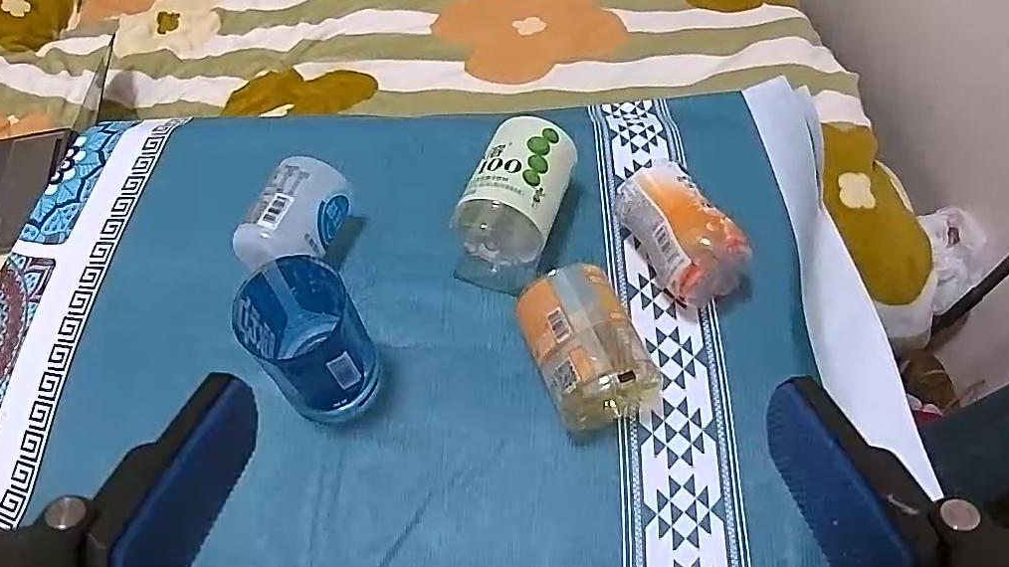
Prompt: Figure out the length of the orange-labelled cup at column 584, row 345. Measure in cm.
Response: 9.2

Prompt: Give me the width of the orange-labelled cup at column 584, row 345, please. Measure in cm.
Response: 5.6

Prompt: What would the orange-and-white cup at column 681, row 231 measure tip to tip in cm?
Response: 9.9

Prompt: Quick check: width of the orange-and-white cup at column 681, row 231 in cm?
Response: 5.6

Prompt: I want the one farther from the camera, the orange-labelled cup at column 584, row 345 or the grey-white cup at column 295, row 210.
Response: grey-white cup

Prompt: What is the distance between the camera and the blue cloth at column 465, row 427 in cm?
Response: 34.3

